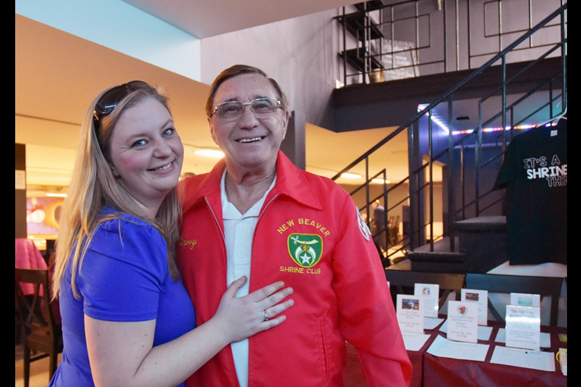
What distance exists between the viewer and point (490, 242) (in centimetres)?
297

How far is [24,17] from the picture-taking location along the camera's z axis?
81.5 inches

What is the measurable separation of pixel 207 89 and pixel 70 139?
3.25 m

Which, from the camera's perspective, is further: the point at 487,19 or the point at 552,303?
the point at 487,19

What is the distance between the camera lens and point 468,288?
244cm

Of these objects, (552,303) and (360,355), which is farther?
(552,303)

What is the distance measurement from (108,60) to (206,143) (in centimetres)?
348

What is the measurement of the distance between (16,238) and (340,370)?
530 centimetres

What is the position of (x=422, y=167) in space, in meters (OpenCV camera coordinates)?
(1.15, -0.23, 3.56)

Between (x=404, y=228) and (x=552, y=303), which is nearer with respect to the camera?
(x=552, y=303)

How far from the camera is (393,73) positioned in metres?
7.49

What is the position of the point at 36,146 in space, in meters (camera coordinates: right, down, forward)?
(-3.96, -0.74, 6.36)

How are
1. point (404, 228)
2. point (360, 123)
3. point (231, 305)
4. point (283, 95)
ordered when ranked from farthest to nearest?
point (404, 228) > point (360, 123) > point (283, 95) > point (231, 305)

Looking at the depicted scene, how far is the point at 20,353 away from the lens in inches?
177

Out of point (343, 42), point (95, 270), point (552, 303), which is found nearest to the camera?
point (95, 270)

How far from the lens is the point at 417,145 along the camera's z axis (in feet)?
18.1

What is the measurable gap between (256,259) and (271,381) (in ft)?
1.13

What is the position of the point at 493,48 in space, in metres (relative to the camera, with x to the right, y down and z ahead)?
(4.33, -3.11, 8.72)

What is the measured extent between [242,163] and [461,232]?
90.4 inches

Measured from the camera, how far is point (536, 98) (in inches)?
188

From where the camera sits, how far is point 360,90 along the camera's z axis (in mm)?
5652

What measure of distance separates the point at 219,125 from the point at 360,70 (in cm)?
662

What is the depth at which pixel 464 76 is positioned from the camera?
15.9ft
